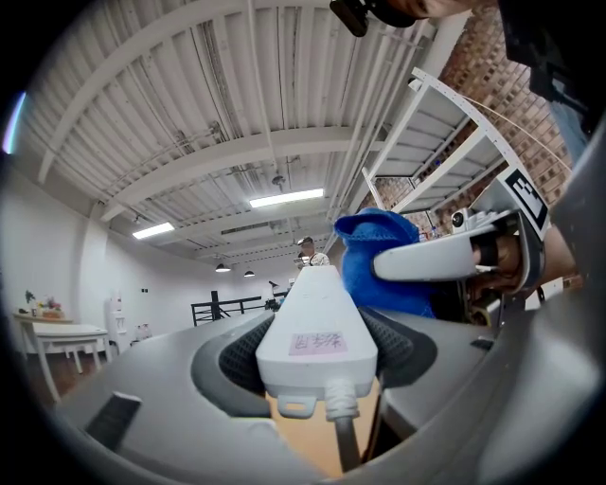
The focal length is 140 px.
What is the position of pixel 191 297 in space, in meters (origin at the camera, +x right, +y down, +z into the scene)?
(-3.446, 1.651, 3.245)

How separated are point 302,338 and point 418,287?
0.089 metres

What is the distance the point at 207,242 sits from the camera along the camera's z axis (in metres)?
3.652

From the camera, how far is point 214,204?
2525 millimetres

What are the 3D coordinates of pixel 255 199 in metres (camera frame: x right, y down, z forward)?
(-0.829, -0.608, 1.978)

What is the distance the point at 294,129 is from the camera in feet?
5.160

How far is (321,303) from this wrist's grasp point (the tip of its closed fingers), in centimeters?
0.5

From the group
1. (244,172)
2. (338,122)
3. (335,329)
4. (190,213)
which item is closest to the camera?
(335,329)

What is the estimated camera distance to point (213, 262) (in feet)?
13.855

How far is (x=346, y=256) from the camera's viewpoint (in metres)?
0.120

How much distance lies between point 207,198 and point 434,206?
11.188 ft

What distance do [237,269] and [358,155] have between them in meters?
4.520

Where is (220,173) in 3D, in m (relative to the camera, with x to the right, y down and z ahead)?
(-1.448, -1.060, 1.920)

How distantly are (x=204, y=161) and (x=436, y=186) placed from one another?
2.326 meters

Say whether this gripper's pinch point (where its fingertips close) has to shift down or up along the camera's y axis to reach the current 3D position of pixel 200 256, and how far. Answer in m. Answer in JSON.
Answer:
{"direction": "down", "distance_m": 0.431}

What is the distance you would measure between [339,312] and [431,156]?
169.7 centimetres

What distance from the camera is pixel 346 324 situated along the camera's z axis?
0.082m

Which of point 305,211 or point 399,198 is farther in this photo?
point 305,211

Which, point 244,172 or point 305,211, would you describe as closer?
point 244,172

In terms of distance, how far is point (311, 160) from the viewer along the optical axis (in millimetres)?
2138

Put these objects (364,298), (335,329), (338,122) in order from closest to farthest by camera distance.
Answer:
1. (335,329)
2. (364,298)
3. (338,122)

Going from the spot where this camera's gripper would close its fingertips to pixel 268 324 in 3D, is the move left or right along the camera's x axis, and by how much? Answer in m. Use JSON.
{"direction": "left", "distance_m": 0.037}

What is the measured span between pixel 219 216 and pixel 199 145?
5.890ft

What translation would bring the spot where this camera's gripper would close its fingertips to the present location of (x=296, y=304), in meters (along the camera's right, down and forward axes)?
(-0.020, -0.003, -0.002)

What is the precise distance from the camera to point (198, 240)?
336.1 cm

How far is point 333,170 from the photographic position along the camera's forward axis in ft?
7.973
